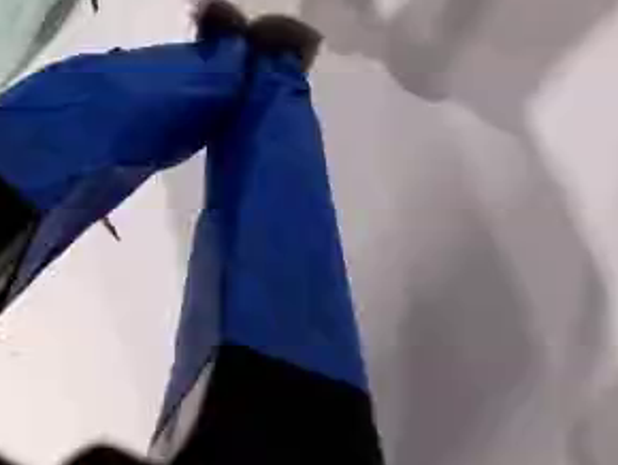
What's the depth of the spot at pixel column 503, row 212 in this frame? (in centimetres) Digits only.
17.2

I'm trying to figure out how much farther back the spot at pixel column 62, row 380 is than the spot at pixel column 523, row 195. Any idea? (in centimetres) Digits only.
6.5

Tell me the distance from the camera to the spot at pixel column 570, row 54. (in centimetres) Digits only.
16.0

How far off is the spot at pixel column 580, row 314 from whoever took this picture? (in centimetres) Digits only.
17.1

